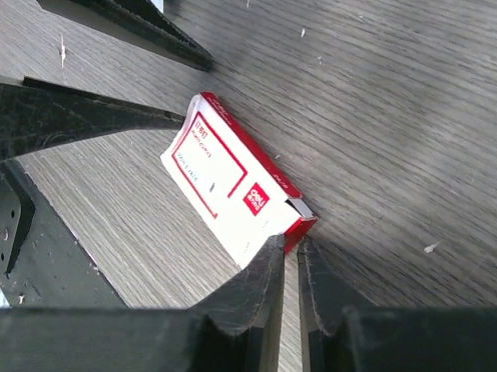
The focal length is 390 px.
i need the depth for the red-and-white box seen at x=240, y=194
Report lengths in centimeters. Roughly 15.8 centimeters.
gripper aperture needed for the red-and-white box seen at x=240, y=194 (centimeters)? It measures about 4.0 centimeters.
